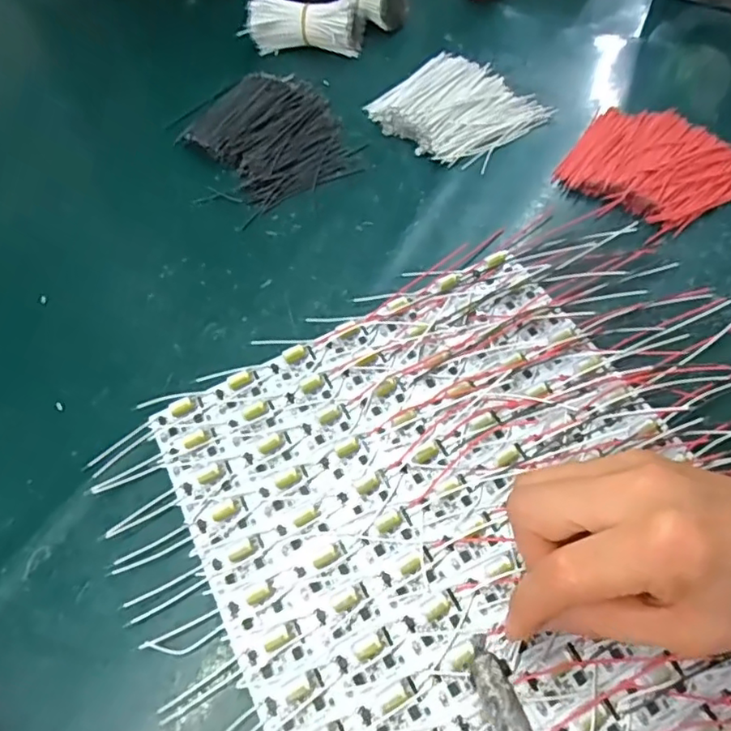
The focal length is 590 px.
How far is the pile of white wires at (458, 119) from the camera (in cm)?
44.4
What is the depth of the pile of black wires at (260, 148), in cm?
43.8
